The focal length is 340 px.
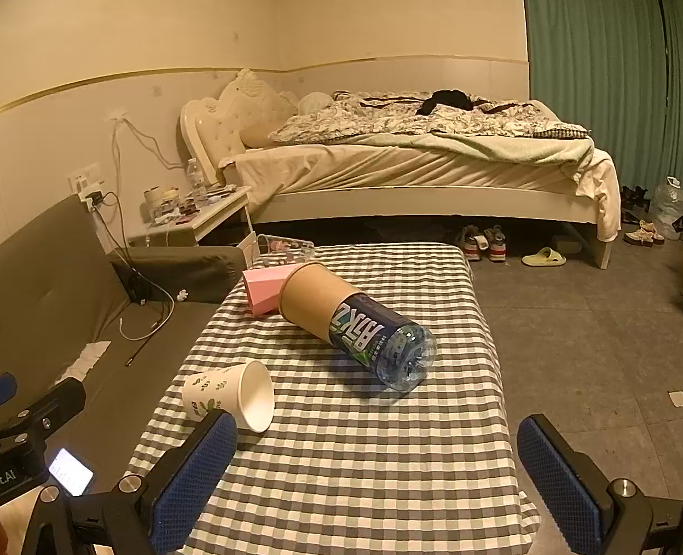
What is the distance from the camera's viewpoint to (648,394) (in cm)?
70.9

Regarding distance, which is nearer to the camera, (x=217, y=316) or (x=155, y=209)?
(x=217, y=316)

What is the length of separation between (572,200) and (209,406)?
5.259ft

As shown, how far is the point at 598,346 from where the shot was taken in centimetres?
94.8

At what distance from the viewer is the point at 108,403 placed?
64.6 centimetres

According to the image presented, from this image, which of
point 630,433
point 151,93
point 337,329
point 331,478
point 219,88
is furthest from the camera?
point 219,88

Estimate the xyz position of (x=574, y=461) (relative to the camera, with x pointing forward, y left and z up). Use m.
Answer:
(0.065, -0.062, -0.049)

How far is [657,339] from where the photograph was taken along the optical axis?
89.8cm

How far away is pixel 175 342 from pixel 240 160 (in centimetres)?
110.4

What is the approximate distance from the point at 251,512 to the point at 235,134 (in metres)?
1.94

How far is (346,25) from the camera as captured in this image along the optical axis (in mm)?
2315

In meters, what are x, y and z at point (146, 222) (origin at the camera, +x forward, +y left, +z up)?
(1.332, 0.880, 0.267)

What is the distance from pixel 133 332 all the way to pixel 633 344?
1751mm

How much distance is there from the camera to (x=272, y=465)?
0.912ft

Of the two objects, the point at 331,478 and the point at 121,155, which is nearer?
the point at 331,478

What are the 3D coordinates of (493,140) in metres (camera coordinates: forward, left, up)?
(1.288, -0.643, 0.617)

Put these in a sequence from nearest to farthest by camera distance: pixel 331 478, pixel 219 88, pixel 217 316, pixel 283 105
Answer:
1. pixel 331 478
2. pixel 217 316
3. pixel 219 88
4. pixel 283 105

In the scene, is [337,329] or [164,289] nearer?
[337,329]

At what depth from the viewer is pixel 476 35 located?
2.11m

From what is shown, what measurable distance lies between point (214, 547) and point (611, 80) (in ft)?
12.12

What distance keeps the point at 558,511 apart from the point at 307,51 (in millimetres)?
3218

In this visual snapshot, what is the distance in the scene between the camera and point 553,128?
1201 mm

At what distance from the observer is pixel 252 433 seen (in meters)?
0.32
